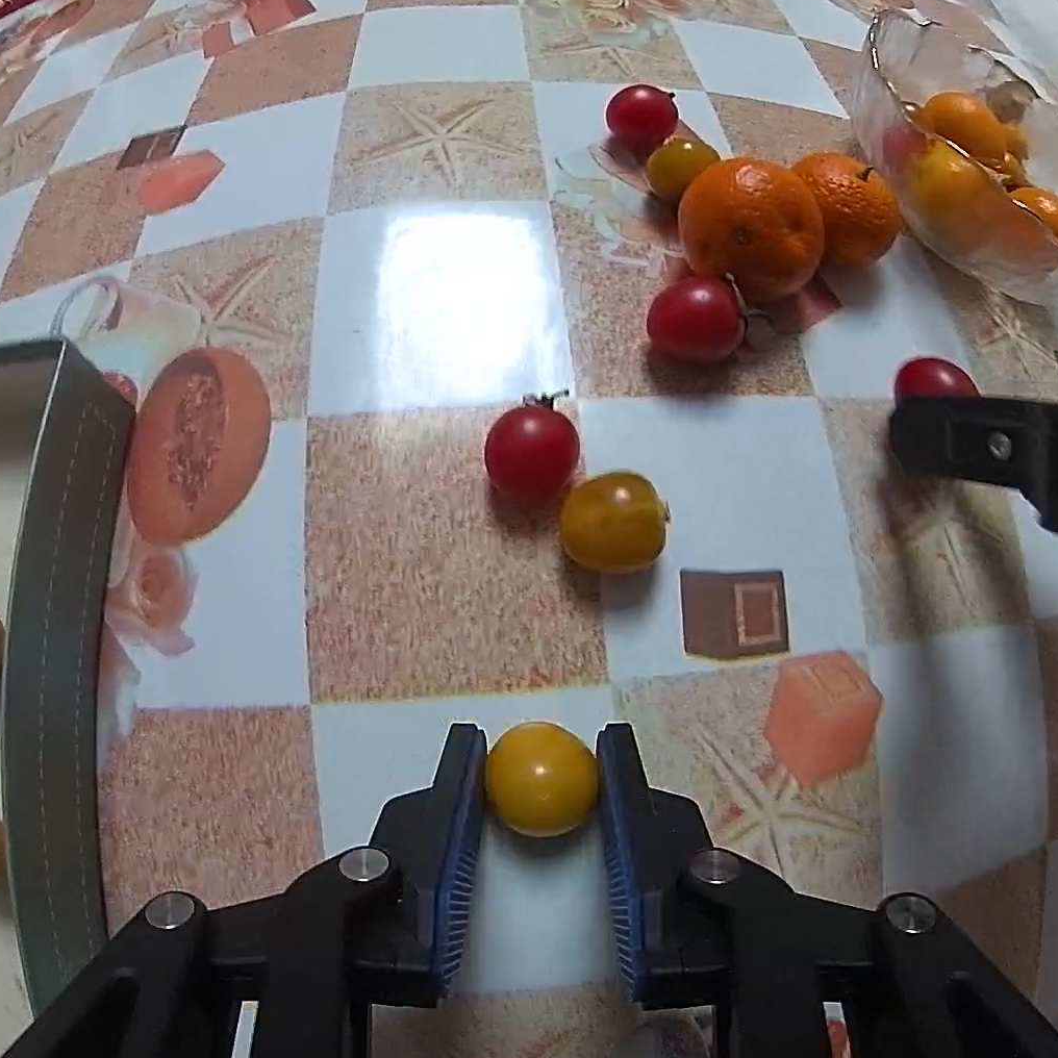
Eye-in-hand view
**If the screen darkens row by row starting at the bottom, which of the red tomato at (530, 451) or the yellow cherry tomato at (542, 779) goes dark first?**
the yellow cherry tomato

**Which is nearer to bumping into the top border of the picture: the red tomato at (530, 451) or the yellow cherry tomato at (542, 779)?**
the red tomato

